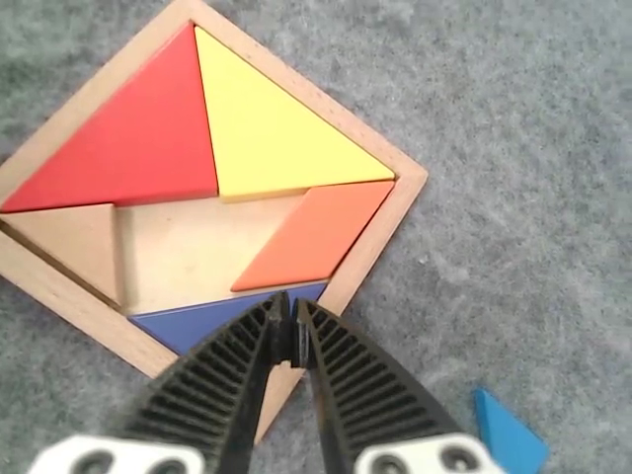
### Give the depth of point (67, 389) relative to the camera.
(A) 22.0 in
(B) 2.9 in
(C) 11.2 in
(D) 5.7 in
D

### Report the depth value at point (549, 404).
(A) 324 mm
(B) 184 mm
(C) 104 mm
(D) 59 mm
B

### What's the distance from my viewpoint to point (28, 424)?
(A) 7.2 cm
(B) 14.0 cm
B

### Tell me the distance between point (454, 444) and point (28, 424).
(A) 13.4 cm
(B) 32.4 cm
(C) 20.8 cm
A

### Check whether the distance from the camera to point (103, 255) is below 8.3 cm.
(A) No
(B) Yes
A

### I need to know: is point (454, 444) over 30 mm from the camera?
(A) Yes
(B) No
A

